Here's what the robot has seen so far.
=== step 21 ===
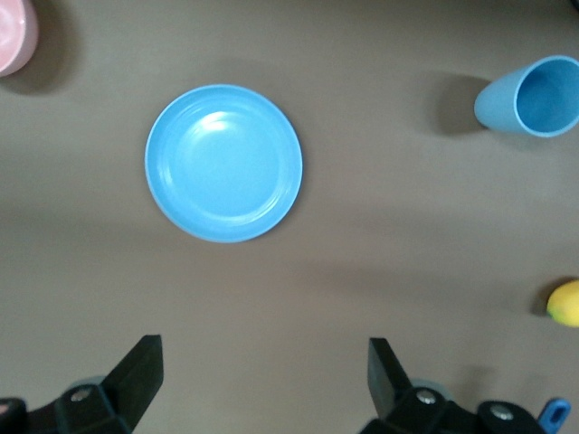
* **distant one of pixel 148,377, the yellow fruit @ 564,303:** The yellow fruit @ 564,303
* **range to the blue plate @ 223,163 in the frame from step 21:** 0.46 m
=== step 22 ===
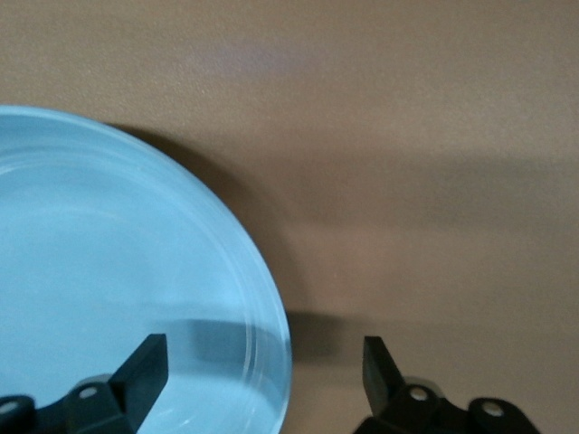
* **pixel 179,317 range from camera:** 0.16 m
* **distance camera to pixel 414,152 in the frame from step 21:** 0.47 m
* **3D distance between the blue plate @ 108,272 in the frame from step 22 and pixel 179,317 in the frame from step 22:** 0.04 m
